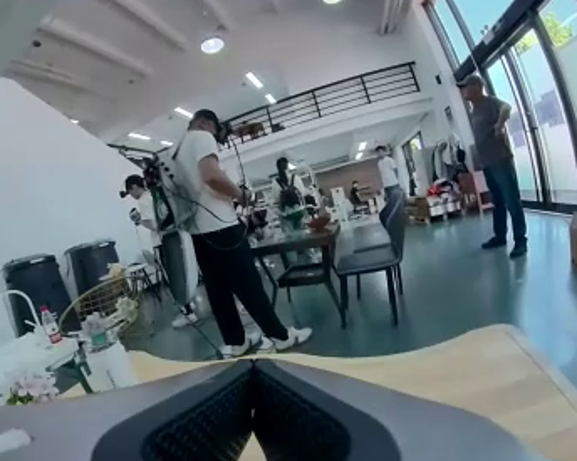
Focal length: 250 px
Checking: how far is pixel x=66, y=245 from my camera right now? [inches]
approximately 100.1 inches
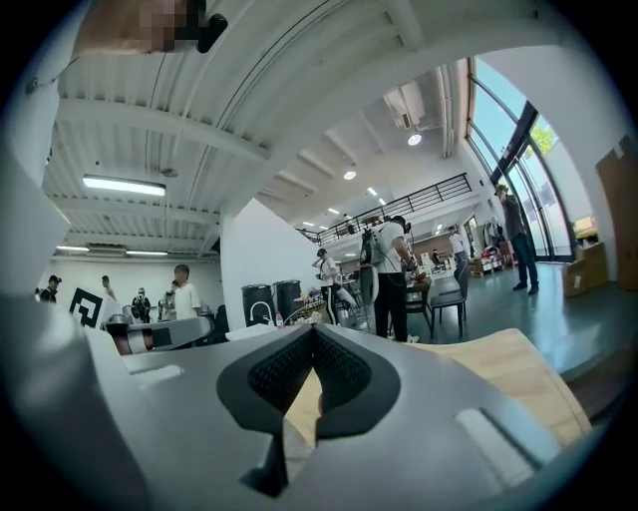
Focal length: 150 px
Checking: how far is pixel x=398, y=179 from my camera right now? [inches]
approximately 227.3 inches
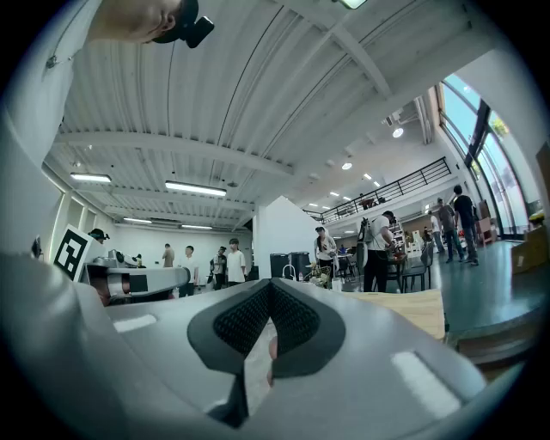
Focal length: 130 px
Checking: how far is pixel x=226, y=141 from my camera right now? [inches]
approximately 66.3 inches
